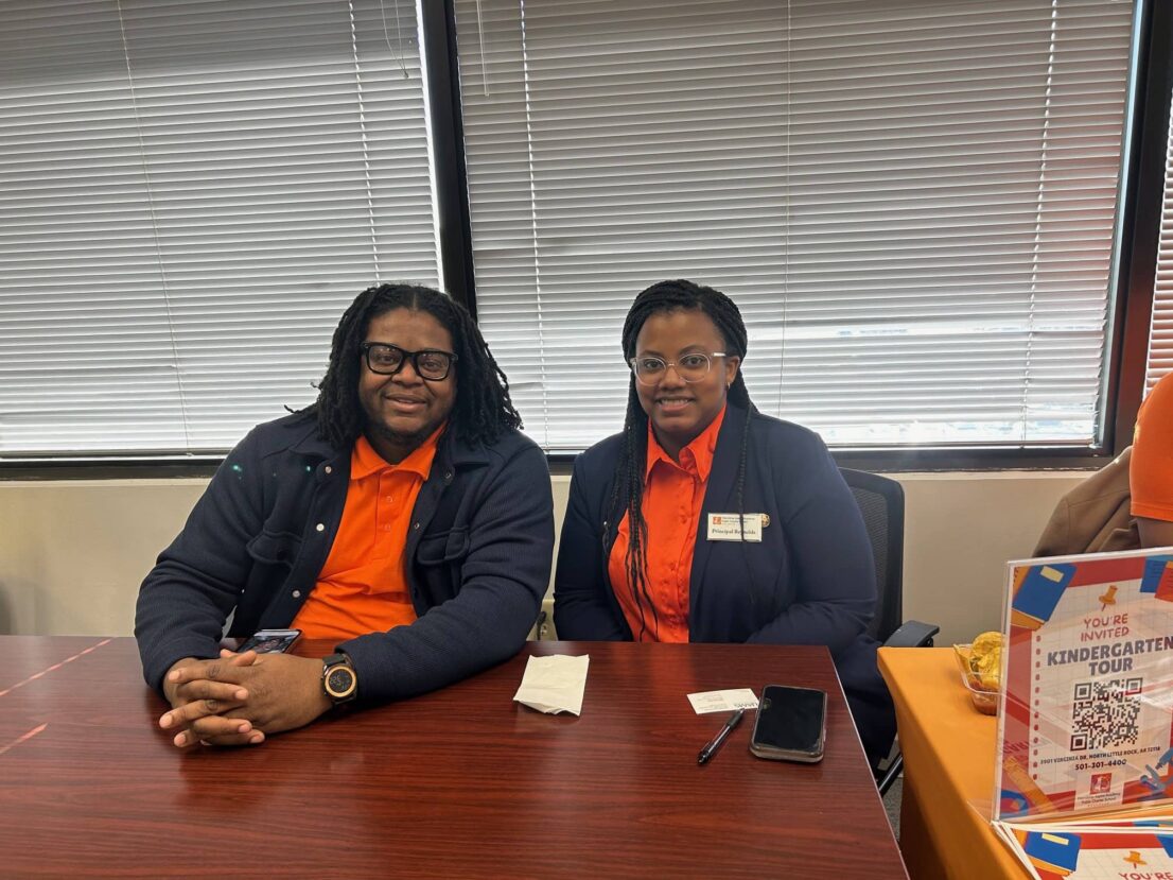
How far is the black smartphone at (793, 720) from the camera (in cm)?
93.8
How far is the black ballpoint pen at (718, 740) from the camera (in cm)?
92.9
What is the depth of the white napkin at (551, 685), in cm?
109.5
